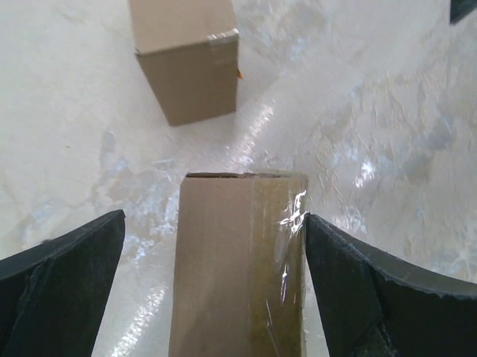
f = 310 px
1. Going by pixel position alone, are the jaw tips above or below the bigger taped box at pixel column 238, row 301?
In the picture, the jaw tips are above the bigger taped box at pixel column 238, row 301.
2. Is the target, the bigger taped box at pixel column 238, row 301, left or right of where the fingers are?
It's right for the bigger taped box at pixel column 238, row 301.
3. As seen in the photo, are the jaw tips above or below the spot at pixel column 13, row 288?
The jaw tips appear above the spot at pixel column 13, row 288 in the photo.
